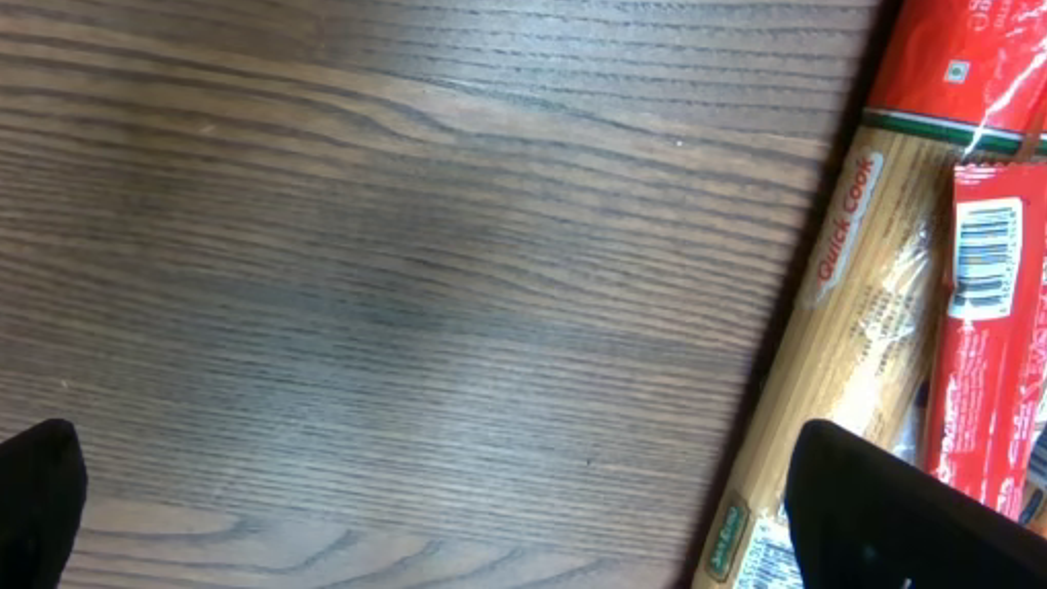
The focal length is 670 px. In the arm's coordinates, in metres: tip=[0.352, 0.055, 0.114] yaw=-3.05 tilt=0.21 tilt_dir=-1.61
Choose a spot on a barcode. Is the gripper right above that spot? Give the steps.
Barcode: pixel (986, 253)
Spot straight below the gripper: (412, 235)
Offset right in the image ≈ 0.150 m
Offset up in the image ≈ 0.007 m, after correcting for the viewing angle (in raw pixels, the point is below the landing spot)
Image right, in the arm's axes = (cos(yaw), sin(yaw)) = (cos(-3.05), sin(-3.05)) = (-0.996, -0.091)
Image up, in the arm's axes = (-sin(yaw), cos(yaw)) = (0.091, -0.996)
Move = offset right × image right + offset up × image up = 0.150 × (-0.996, -0.091) + 0.007 × (0.091, -0.996) = (-0.149, -0.021) m
Target = tip + move = (0.352, 0.055) + (-0.149, -0.021) = (0.203, 0.034) m
Length of the move = √((-0.149)² + (-0.021)²) = 0.150 m
Lined up (within 0.02 m)? 0.150 ≥ 0.02, so no
